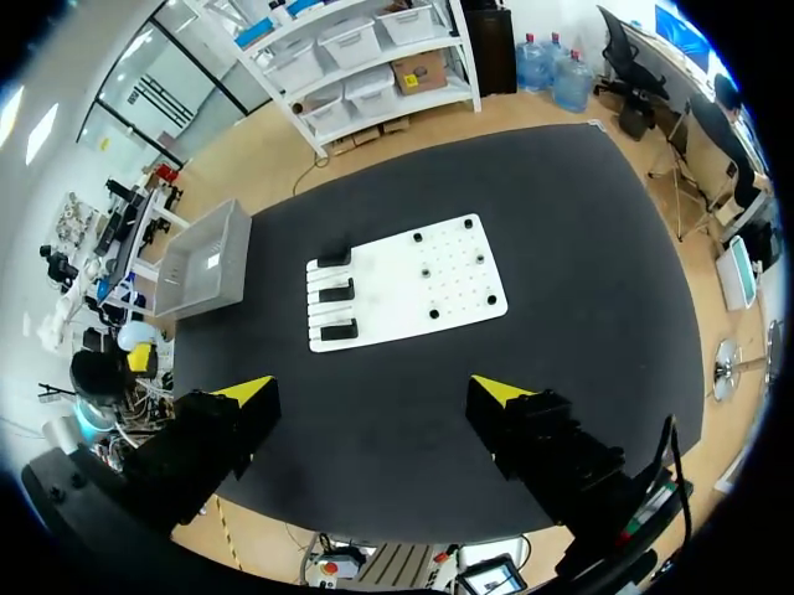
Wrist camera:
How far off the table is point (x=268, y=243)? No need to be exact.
Its height is 0 mm.
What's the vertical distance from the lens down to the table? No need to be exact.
The camera is at 353 mm.
